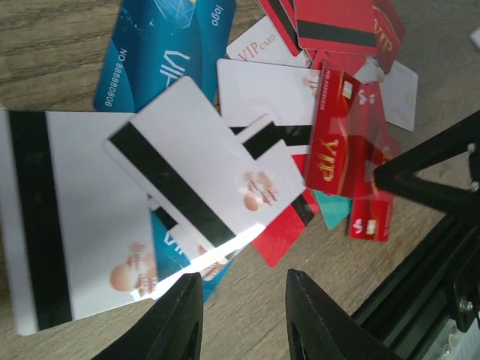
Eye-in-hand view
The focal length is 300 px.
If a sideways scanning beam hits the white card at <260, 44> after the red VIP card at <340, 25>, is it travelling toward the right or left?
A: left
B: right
A: left

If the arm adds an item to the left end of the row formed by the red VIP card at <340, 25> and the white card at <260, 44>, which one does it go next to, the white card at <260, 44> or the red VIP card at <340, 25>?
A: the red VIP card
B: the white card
B: the white card

